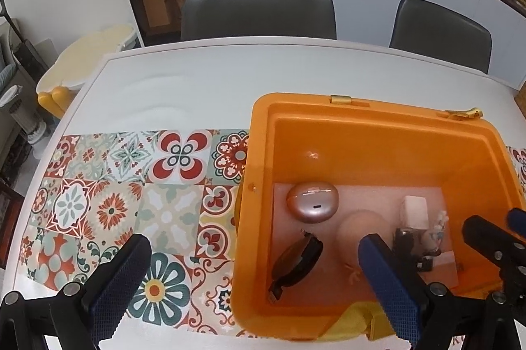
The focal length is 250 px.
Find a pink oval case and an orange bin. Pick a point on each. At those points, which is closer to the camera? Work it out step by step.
Pink oval case: at (312, 203), depth ~ 28.0 cm
Orange bin: at (373, 140), depth ~ 23.7 cm
Comparison: 23.7 < 28.0
Answer: orange bin
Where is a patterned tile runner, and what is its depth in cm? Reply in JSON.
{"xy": [126, 210], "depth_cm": 32.3}
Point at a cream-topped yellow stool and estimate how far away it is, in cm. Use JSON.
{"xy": [89, 58], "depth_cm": 104.5}
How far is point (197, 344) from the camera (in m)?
0.228
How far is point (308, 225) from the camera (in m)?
0.291
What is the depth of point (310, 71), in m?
0.470
